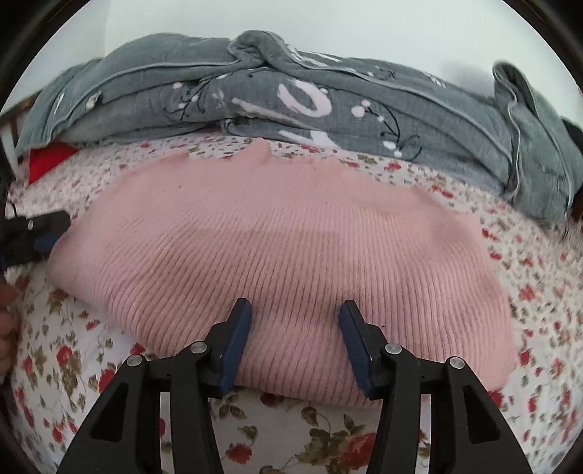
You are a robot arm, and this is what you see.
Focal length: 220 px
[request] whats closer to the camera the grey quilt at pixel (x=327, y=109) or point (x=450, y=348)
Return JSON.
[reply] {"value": "point (x=450, y=348)"}
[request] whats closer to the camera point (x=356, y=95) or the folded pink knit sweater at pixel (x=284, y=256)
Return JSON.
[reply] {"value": "folded pink knit sweater at pixel (x=284, y=256)"}
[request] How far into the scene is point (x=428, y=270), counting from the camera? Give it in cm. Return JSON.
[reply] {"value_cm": 12.6}
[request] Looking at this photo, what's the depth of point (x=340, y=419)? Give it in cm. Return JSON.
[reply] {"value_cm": 8.0}
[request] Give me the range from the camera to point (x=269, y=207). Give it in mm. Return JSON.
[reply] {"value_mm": 177}
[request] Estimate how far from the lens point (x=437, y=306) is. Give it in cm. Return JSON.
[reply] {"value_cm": 10.9}
